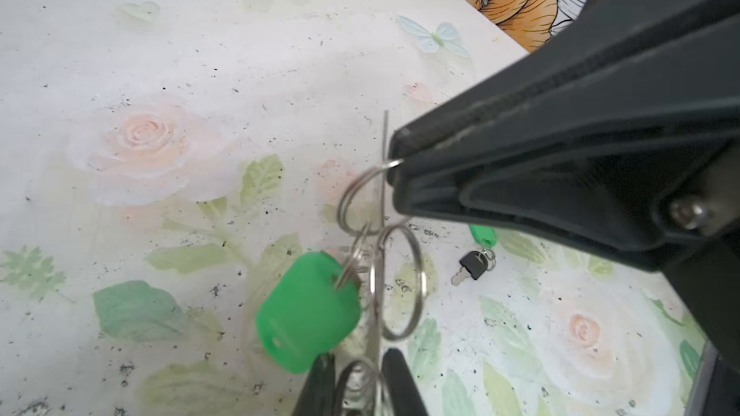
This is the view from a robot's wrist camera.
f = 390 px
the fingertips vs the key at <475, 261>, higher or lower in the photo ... Lower.
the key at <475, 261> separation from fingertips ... 0.239 meters.
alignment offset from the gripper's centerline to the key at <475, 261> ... Right: 0.092 meters / down: 0.126 meters.
